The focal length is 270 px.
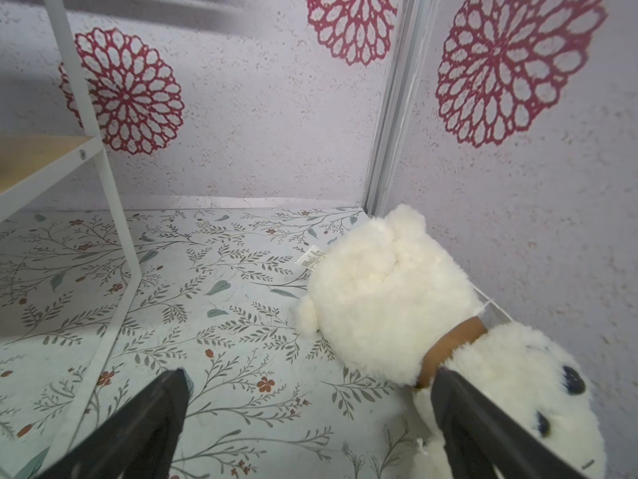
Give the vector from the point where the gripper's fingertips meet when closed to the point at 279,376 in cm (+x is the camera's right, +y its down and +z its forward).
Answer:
(-3.4, 7.0, 15.5)

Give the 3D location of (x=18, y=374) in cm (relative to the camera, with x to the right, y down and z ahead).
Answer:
(-25.7, 10.7, 22.1)

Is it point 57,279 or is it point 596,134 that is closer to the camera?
point 596,134

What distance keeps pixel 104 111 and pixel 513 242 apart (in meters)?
0.61

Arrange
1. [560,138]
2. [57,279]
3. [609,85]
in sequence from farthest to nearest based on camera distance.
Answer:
[57,279]
[560,138]
[609,85]

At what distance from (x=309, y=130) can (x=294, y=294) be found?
1.041ft

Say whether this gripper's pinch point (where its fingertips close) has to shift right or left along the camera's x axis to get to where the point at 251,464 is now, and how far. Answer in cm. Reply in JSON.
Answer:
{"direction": "left", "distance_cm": 4.7}

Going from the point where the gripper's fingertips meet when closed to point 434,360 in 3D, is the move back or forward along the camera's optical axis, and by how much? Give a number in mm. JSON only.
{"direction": "forward", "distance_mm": 111}

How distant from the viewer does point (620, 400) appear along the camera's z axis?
0.24 meters

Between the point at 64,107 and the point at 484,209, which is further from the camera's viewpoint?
the point at 64,107

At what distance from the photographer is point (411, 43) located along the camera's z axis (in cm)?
44.8

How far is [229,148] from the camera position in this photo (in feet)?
1.62

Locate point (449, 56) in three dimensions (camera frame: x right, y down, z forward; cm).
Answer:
(19.4, -25.4, 40.0)

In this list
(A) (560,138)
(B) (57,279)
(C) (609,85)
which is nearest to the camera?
(C) (609,85)

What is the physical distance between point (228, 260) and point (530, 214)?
14.64 inches

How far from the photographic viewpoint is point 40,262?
0.32m

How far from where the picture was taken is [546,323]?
29.2 centimetres

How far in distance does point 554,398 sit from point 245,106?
1.677 ft

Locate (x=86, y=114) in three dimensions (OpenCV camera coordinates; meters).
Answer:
(-0.205, -0.102, 0.225)

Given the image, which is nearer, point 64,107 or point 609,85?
point 609,85

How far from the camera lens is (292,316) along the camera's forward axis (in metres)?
0.31

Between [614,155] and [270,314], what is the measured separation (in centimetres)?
34.8

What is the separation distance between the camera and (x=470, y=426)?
0.08 m

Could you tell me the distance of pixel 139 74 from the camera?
0.41 m

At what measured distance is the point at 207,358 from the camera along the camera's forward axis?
0.26 metres

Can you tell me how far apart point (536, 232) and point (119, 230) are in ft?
1.50

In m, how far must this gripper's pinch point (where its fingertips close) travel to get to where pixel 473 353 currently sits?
0.15
